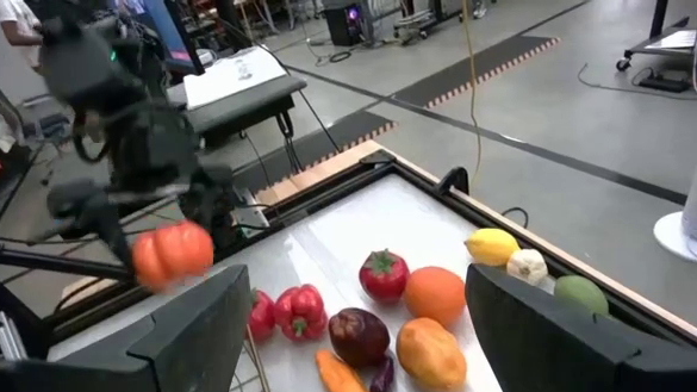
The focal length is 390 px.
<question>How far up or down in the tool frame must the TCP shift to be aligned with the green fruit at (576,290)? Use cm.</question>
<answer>For the arm to point straight at the green fruit at (576,290), its up/down shift in gripper coordinates is 17.9 centimeters down.</answer>
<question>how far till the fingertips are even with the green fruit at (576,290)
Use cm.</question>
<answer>Estimated 29.2 centimeters.</answer>
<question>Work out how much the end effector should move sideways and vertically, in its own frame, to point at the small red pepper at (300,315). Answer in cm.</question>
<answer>Move the gripper 4.3 centimeters left and 24.9 centimeters down.</answer>
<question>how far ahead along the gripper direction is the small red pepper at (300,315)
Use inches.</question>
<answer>13.6 inches from the fingertips.</answer>
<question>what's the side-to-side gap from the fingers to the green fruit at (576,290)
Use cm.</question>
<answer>Looks like 28.2 centimeters right.</answer>
